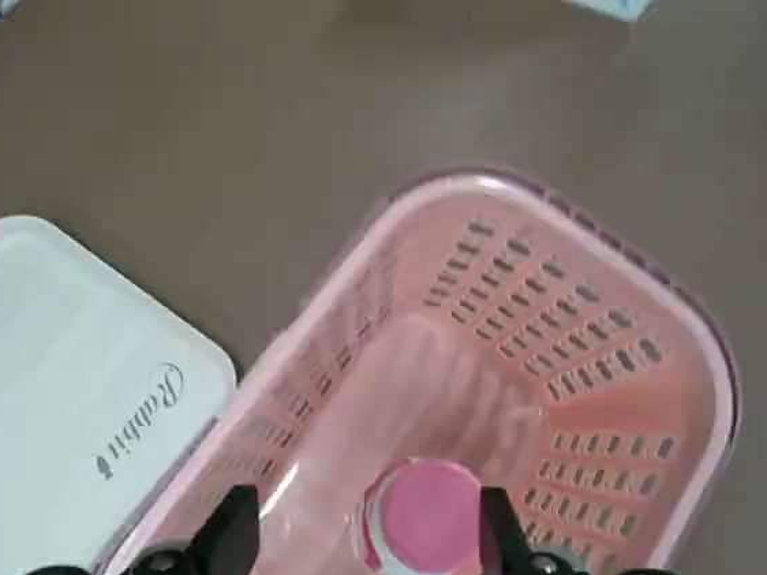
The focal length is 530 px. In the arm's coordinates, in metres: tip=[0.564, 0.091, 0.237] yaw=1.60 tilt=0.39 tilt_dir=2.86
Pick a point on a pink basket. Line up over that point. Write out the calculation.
Pink basket: at (489, 333)
Going straight down, the gripper lands at: (353, 483)
Error right in the image: about 0.094 m
Error up in the image: about 0.104 m
Image right, in the arm's axes = (cos(yaw), sin(yaw)) = (cos(1.60), sin(1.60)) = (-0.029, 1.000)
Image up, in the arm's axes = (-sin(yaw), cos(yaw)) = (-1.000, -0.029)
Move = error right * image right + error up * image up = 0.094 * (-0.029, 1.000) + 0.104 * (-1.000, -0.029) = (-0.107, 0.091) m
Target = tip + move = (0.564, 0.091) + (-0.107, 0.091) = (0.457, 0.182) m
Distance to move = sqrt((-0.107)^2 + 0.091^2) = 0.140 m
Lined up before the move (within 0.02 m)? 0.140 >= 0.02, so no
